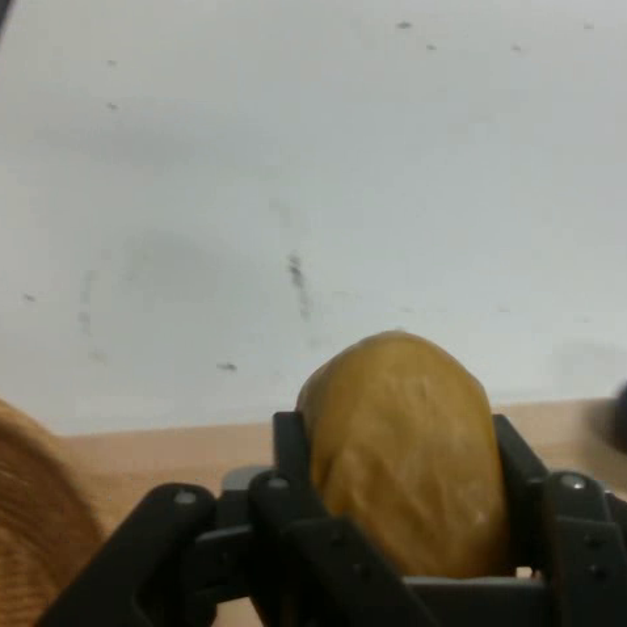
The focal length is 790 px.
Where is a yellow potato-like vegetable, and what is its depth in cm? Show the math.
Location: (405, 462)
Edge pixels: (313, 477), (495, 443)
Size in pixels = √((495 - 313)² + (477 - 443)²) = 185 px
Real size ≈ 3.7 cm
Depth = focal length × real size / size in pixels = 790 × 3.7 / 185 = 15.8 cm
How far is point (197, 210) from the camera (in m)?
0.455
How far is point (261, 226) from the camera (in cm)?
44.7
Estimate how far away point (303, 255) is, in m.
0.437
